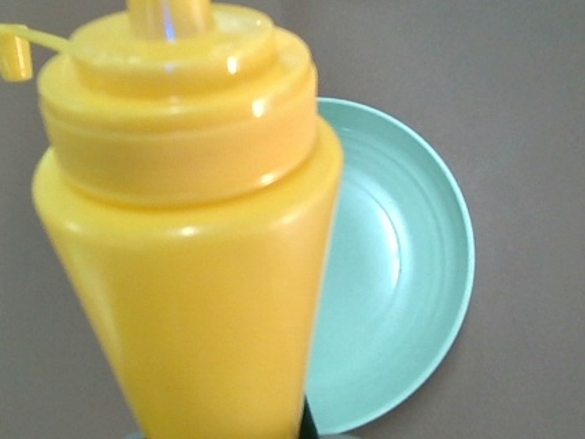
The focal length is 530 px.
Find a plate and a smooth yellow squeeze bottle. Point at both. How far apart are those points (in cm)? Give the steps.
Plate: at (401, 261), depth ≈ 29.7 cm
Smooth yellow squeeze bottle: at (187, 179), depth ≈ 6.2 cm
Difference across the image ≈ 8.1 cm
Depth difference = 29.7 - 6.2 = 23.5 cm
Straight-line distance = sqrt(difference across the image^2 + depth difference^2) = sqrt(8.1^2 + 23.5^2) = 24.9 cm
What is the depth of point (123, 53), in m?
0.061
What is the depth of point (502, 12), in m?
0.346
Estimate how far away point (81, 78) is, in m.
0.063
